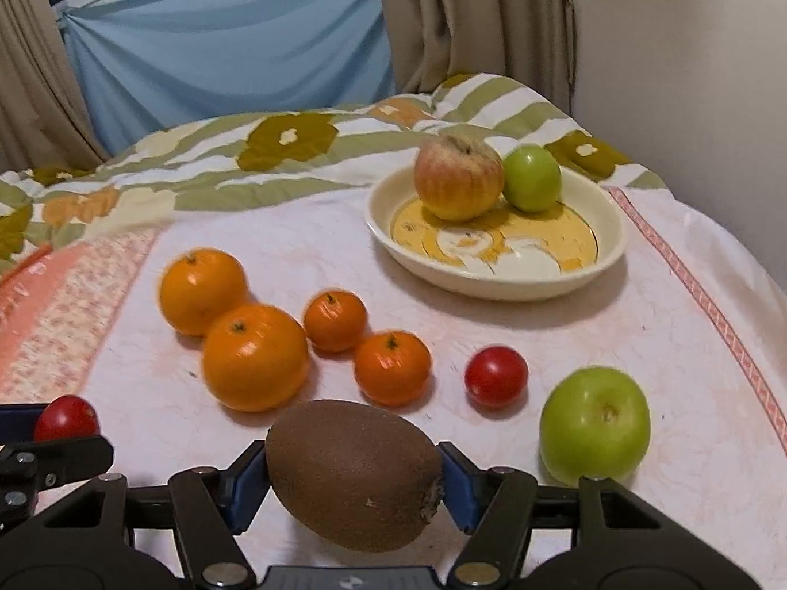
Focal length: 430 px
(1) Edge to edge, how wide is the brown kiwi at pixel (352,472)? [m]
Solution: Roughly 0.055 m
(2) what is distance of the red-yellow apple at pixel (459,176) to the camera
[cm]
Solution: Roughly 27.8 cm
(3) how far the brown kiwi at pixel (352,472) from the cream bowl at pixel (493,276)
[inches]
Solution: Roughly 6.2 in
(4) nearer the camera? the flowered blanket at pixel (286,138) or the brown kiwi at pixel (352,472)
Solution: The brown kiwi
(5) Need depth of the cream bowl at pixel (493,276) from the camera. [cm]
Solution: Roughly 22.7 cm
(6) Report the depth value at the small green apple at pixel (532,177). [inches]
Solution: Roughly 11.6 in
